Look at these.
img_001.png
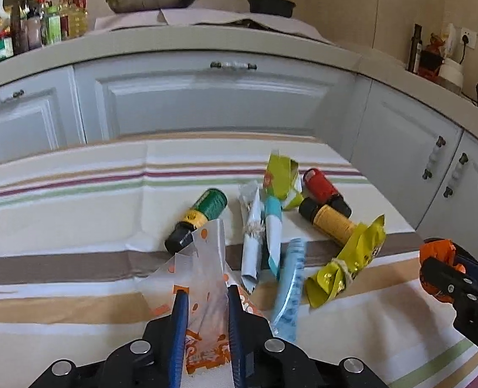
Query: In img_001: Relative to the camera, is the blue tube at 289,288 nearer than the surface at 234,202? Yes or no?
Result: yes
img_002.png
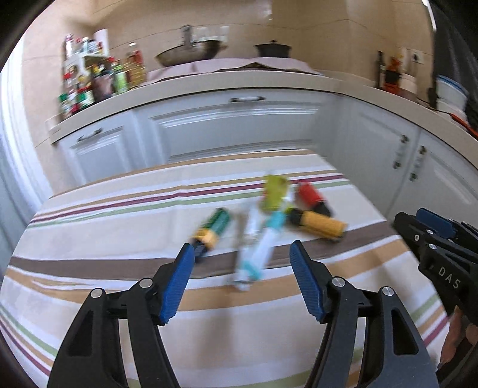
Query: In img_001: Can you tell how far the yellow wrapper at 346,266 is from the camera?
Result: ~17.7 centimetres
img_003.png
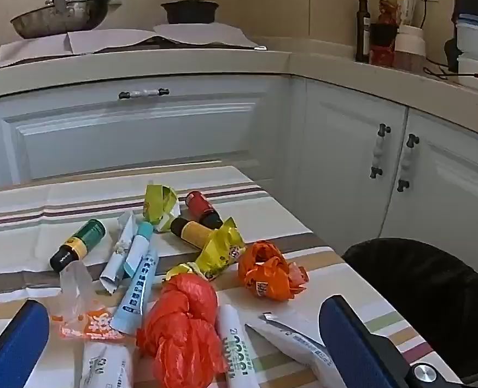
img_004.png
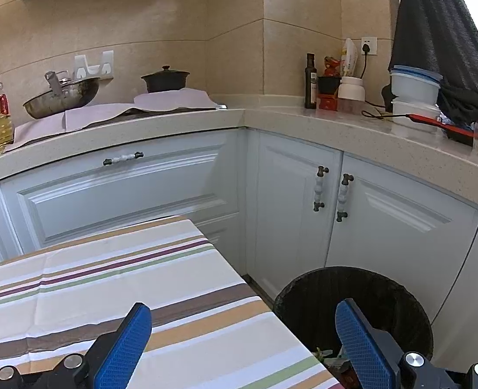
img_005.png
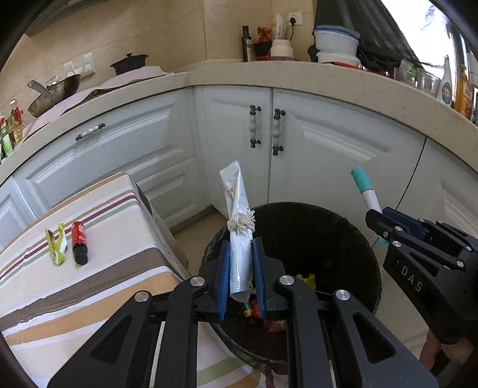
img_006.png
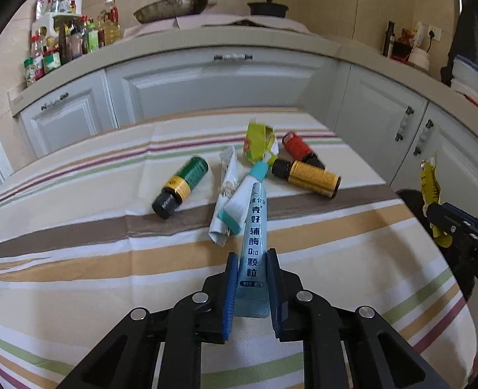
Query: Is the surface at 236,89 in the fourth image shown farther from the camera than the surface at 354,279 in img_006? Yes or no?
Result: yes
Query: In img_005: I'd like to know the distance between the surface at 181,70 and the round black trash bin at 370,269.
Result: ~114.8 centimetres
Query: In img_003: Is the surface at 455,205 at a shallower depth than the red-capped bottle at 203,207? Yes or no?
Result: no
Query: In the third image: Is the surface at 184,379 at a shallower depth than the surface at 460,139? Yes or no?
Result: yes
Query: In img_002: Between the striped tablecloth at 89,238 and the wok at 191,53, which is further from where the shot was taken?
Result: the wok
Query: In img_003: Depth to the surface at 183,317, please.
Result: ~19.1 centimetres
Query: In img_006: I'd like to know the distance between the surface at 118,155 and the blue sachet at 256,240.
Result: ~23.9 centimetres
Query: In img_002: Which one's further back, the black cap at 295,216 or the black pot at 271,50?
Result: the black pot
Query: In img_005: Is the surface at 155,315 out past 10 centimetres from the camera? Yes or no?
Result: no
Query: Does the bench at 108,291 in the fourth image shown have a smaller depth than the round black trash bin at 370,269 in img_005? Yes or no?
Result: no
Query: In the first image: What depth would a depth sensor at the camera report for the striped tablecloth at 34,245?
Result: ~17.1 centimetres
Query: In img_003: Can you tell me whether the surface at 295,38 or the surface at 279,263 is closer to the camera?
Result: the surface at 279,263
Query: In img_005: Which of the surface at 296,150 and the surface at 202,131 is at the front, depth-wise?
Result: the surface at 296,150
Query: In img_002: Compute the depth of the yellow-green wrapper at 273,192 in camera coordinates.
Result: ~23.3 centimetres
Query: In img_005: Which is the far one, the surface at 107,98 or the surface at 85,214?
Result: the surface at 107,98
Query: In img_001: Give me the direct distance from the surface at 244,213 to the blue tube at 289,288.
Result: ~8.5 centimetres
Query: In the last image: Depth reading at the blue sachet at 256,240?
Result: ~12.1 centimetres
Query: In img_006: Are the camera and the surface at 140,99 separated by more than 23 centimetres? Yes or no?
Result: yes
